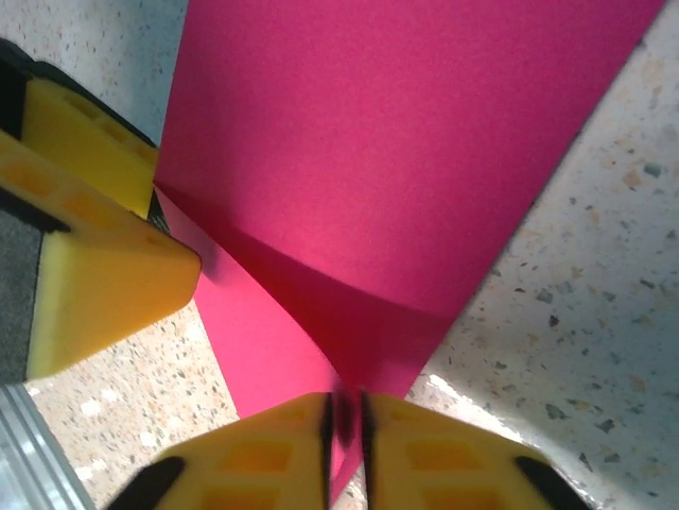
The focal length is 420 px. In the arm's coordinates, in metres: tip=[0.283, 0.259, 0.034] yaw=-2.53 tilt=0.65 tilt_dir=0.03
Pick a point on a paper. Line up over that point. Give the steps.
Paper: pixel (359, 149)
Going straight down, the gripper lands at: (390, 380)
Offset right in the picture: about -0.006 m
Offset up in the picture: about 0.061 m
Picture right, in the arm's axes = (cos(yaw), sin(yaw)) = (cos(-2.53), sin(-2.53)) = (-0.819, -0.574)
Picture up, in the arm's axes = (-sin(yaw), cos(yaw)) = (0.574, -0.819)
Move = offset right * picture right + offset up * picture up = -0.006 * (-0.819, -0.574) + 0.061 * (0.574, -0.819) = (0.040, -0.047) m
Goal = tip + move = (0.283, 0.259) + (0.040, -0.047) = (0.323, 0.212) m
Length of the move = sqrt(0.040^2 + (-0.047)^2) = 0.062 m
Lined up already (within 0.02 m)? 0.062 >= 0.02, so no
